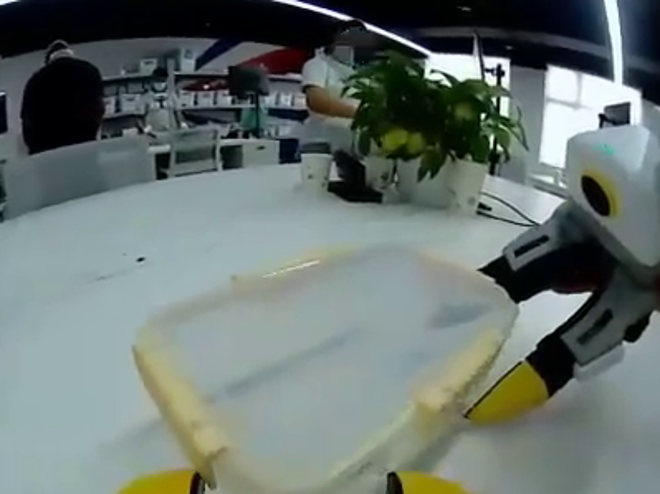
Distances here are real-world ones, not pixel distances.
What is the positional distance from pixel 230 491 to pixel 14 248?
0.58m

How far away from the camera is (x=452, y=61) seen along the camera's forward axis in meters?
5.36

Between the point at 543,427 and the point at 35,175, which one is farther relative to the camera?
the point at 35,175

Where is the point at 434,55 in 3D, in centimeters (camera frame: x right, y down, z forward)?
(194.7, -359.6, 556.3)

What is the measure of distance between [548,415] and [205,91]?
5.87 m

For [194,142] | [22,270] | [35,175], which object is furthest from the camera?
[194,142]

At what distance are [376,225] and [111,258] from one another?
14.84 inches

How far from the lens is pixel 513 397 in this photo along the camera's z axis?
155mm

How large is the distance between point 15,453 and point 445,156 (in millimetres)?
731

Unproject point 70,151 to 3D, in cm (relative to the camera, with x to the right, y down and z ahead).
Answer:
(-68.2, -30.0, 73.6)

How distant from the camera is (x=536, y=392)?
0.15 m

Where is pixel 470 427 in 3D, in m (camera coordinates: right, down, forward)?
(0.086, 0.101, 0.174)

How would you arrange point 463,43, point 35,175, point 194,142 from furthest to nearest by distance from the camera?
point 463,43 → point 194,142 → point 35,175

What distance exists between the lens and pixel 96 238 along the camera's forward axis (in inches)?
17.22

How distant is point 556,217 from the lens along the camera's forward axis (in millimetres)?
201

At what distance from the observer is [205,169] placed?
9.582 ft

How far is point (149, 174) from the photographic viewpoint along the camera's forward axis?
0.91m

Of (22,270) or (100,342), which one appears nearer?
(100,342)

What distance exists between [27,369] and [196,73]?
19.397ft

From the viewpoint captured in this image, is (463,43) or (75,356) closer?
(75,356)

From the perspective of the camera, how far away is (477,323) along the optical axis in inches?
7.24

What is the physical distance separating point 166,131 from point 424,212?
158.98 inches

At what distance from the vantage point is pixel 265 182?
0.83 m
